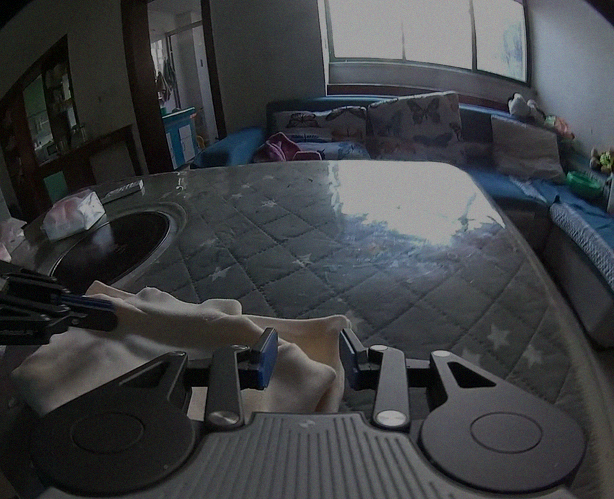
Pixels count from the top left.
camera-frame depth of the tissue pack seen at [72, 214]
0.40 m.
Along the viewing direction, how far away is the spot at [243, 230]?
Depth: 0.36 m.
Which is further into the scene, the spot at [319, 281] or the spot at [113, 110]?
The spot at [113, 110].
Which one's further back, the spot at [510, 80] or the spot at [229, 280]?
The spot at [510, 80] is the farther one.
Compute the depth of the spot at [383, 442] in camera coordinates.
It's about 0.05 m away.
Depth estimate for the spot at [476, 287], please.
Looks like 0.25 m.
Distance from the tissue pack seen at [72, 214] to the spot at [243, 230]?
About 0.37 m apart.
